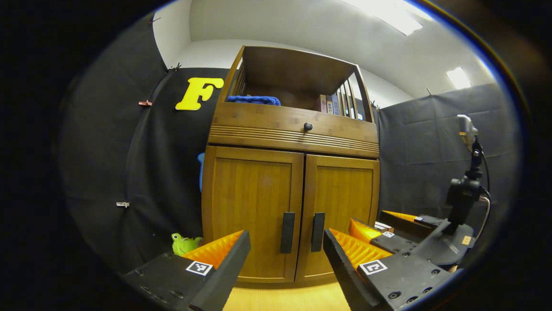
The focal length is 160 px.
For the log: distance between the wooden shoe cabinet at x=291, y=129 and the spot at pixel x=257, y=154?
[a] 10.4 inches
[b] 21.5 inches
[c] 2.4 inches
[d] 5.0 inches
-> d
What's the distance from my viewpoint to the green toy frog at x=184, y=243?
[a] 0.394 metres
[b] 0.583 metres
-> a
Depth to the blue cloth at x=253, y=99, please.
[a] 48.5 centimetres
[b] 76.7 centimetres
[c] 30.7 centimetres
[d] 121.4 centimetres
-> a
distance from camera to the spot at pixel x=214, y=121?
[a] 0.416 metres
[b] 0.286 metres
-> a
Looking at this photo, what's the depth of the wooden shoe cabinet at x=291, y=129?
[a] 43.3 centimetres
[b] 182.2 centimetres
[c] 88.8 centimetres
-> a
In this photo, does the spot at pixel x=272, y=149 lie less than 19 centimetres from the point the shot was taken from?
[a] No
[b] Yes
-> a
